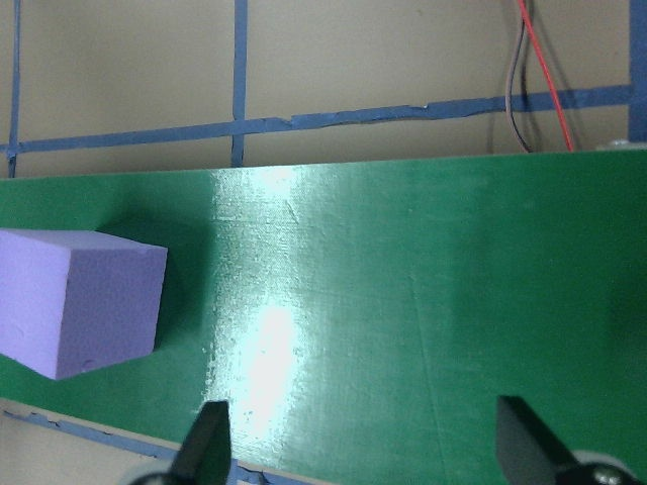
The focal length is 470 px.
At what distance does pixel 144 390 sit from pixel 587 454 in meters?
0.22

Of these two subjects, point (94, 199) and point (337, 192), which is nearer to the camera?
point (337, 192)

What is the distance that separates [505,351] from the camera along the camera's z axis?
18.9 cm

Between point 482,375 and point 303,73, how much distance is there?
0.699ft

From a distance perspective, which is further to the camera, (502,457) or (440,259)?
(440,259)

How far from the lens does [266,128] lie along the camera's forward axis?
1.030 feet

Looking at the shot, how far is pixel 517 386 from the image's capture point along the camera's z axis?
18.7 cm

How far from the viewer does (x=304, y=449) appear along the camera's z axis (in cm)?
22.3

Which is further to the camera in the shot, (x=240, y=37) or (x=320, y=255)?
(x=240, y=37)

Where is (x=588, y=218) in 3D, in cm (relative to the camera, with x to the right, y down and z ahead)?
(9.9, -0.9, 17.7)

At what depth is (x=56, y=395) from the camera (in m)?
0.29

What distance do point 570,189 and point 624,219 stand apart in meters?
0.02

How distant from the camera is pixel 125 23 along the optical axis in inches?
14.38

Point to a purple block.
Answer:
[82, 301]

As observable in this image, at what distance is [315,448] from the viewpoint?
22.1cm

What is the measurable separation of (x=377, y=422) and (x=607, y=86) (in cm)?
20.0

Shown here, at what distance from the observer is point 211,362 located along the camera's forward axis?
9.72 inches

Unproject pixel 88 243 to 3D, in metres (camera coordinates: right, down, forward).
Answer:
(-0.120, 0.001, 0.235)
